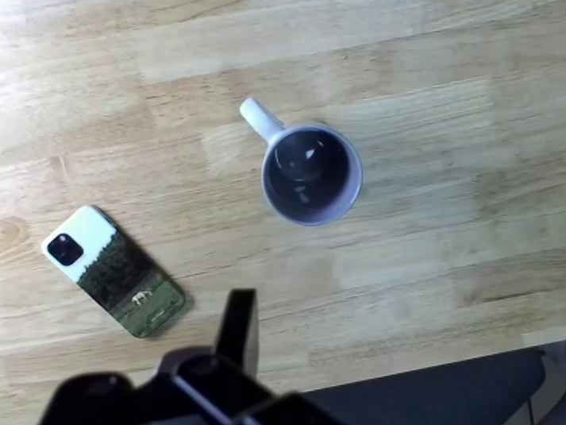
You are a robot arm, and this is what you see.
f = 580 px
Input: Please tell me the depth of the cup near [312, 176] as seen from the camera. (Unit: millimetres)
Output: Approx. 599 mm
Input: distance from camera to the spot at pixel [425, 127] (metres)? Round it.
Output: Approx. 0.61 m
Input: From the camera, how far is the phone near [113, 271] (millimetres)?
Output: Approx. 625 mm
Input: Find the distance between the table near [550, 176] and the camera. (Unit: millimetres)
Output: Approx. 626 mm
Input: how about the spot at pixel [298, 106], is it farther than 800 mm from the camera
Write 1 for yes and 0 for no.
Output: 0
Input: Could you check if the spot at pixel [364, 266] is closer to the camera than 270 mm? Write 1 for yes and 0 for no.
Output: 0
